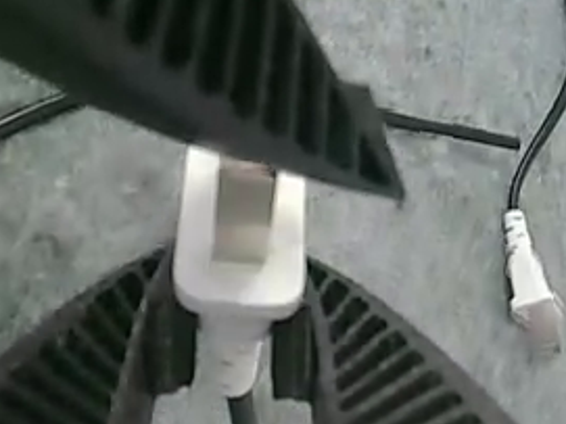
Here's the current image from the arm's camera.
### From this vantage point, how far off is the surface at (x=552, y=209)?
I'd estimate 36.9 centimetres.

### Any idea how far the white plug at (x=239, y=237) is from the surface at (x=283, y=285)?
The distance is about 0.8 centimetres.

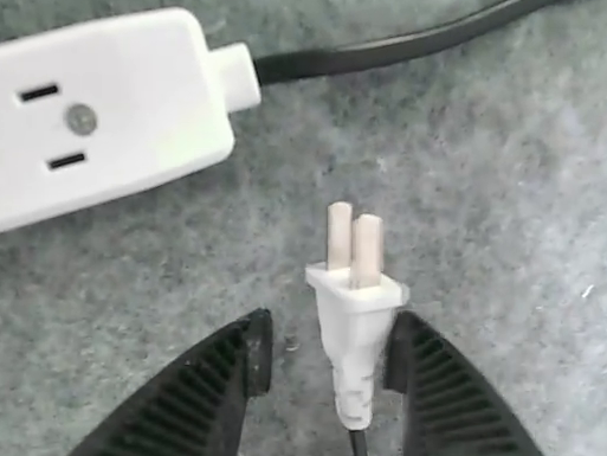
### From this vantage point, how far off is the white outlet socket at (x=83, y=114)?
I'd estimate 9.5 centimetres.

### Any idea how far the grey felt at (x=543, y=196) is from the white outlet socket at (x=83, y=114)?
The distance is about 10.6 centimetres.

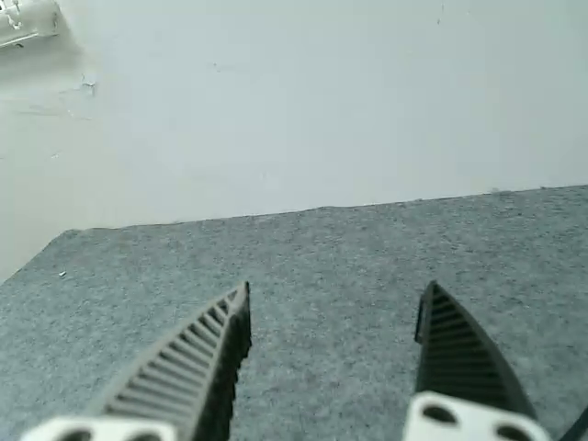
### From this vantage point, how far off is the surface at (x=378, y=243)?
I'd estimate 40.1 centimetres.

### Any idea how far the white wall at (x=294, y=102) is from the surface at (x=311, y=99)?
The distance is about 2.0 centimetres.

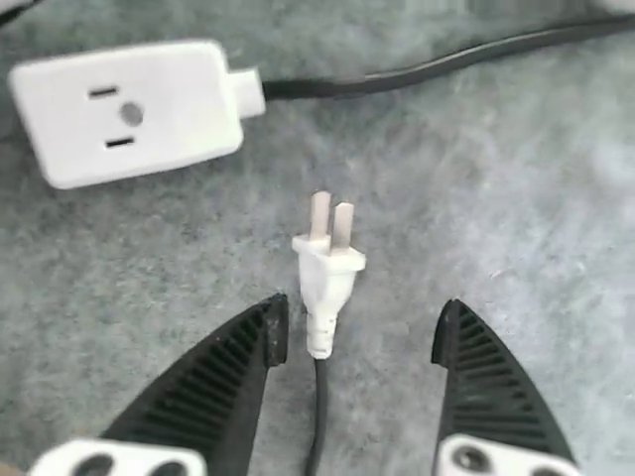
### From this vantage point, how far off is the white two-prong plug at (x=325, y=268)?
I'd estimate 13.2 centimetres.

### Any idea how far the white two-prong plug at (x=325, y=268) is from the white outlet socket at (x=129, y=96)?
The distance is about 6.8 centimetres.

